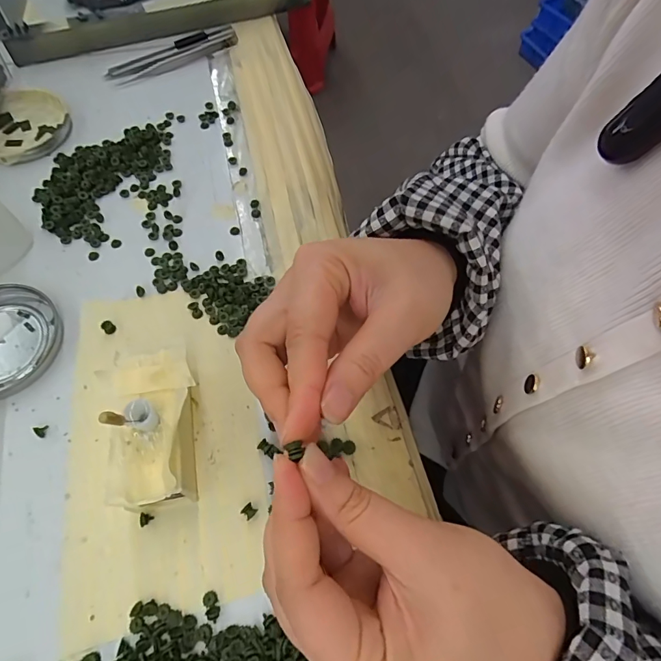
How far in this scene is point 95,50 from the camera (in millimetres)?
415

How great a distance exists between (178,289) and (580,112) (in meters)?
0.255

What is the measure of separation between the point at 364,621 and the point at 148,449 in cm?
13.5

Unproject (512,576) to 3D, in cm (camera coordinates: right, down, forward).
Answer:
(6.6, 9.0, 15.6)

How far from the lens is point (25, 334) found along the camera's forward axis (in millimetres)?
279

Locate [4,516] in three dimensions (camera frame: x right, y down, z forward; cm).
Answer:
(-17.8, 10.2, 23.1)

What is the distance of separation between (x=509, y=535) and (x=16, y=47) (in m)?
0.547

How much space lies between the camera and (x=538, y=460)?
22.5cm

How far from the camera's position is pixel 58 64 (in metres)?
0.410

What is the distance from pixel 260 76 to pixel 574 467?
40.1cm

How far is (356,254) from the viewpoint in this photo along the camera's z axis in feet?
0.638

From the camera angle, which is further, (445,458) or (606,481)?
(445,458)

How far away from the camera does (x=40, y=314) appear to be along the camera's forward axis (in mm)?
285

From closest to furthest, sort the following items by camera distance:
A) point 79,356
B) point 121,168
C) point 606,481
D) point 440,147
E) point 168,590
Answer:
point 606,481 < point 168,590 < point 79,356 < point 121,168 < point 440,147

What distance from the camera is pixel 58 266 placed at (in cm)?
30.6

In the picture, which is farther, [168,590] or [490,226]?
[490,226]

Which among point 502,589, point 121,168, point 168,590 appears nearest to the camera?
point 502,589

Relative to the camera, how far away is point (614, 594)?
151 millimetres

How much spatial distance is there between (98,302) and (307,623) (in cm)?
24.6

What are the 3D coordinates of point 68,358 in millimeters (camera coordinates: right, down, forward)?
(-167, 18, 272)

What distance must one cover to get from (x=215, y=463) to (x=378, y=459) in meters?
0.096

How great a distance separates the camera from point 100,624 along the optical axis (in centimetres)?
20.9
